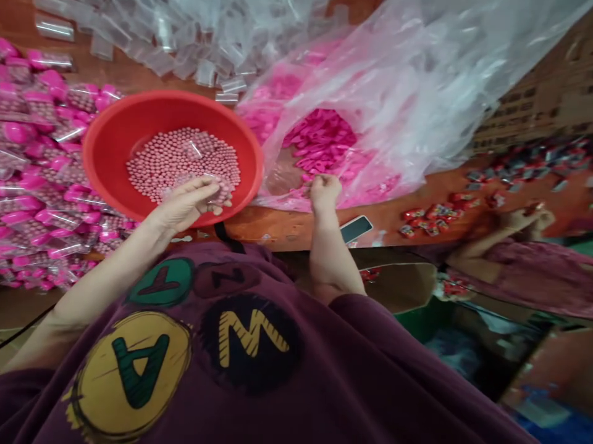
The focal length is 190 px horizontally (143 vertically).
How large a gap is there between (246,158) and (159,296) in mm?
391

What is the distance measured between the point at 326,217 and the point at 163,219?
1.031ft

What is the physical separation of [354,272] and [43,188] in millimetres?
602

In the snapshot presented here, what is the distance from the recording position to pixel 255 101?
1.346ft

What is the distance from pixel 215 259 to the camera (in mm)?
289

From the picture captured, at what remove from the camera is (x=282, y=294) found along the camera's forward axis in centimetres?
24.1

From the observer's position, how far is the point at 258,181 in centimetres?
42.9

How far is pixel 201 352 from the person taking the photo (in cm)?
13.3

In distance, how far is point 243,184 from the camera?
1.467 feet

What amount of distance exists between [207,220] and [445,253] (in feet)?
3.66

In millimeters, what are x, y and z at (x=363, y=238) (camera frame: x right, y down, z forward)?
(218, 77, 781)

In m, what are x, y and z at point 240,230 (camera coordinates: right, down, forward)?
(-0.157, 0.032, 0.543)

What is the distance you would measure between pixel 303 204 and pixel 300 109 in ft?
1.00

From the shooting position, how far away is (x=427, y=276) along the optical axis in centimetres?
109.5

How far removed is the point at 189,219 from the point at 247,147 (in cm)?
24.6

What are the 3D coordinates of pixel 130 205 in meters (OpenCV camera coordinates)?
(-0.321, -0.043, 0.309)

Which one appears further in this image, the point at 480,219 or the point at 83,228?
the point at 480,219

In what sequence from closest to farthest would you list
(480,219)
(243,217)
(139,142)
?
(139,142)
(243,217)
(480,219)

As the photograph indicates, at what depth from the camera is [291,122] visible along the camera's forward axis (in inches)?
13.30

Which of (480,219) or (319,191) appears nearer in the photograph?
(319,191)

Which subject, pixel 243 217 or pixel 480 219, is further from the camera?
pixel 480 219

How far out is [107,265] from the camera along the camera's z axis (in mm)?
208

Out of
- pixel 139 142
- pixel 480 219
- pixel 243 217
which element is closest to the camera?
pixel 139 142
